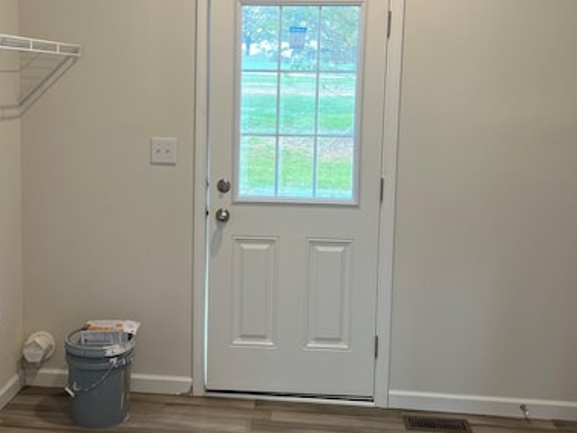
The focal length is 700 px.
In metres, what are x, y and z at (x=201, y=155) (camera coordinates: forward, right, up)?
(3.07, -0.39, 0.27)

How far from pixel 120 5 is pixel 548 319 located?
7.63ft

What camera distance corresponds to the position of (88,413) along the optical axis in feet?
9.62

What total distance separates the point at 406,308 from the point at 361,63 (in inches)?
43.3

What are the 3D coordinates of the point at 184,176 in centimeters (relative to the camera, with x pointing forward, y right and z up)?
(310, -47, 18)

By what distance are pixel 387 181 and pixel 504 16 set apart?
84cm

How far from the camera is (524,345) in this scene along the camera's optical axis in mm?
3205

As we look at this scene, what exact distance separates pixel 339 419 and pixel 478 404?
64 cm

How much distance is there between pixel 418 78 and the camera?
299 cm

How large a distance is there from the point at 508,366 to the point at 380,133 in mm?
1187

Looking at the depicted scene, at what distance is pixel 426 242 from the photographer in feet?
10.2

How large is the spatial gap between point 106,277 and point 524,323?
6.18 feet

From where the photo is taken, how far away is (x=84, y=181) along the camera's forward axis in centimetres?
312

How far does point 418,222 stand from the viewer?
122 inches

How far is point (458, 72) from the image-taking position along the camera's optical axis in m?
2.98

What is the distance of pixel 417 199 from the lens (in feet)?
10.1

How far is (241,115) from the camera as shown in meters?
3.04

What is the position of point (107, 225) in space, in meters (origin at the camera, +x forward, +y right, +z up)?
(3.16, -0.83, -0.04)
